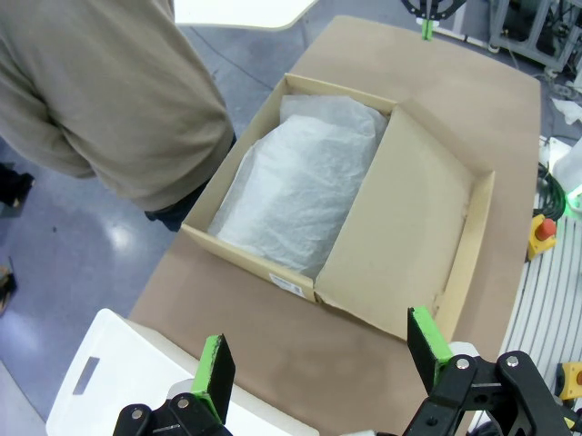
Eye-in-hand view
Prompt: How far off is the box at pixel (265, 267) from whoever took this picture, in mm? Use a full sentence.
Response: The camera is separated from the box at pixel (265, 267) by 407 millimeters.

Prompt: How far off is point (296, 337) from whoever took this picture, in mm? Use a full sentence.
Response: The camera is separated from point (296, 337) by 491 millimeters.

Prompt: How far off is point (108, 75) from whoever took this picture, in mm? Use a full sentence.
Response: The camera is separated from point (108, 75) by 402 millimeters.

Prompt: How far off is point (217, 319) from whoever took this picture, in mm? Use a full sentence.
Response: The camera is separated from point (217, 319) by 514 millimeters.

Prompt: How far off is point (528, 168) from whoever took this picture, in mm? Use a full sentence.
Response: The camera is separated from point (528, 168) by 541 millimeters.

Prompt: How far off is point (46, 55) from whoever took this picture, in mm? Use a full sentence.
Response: The camera is separated from point (46, 55) by 312 millimeters.

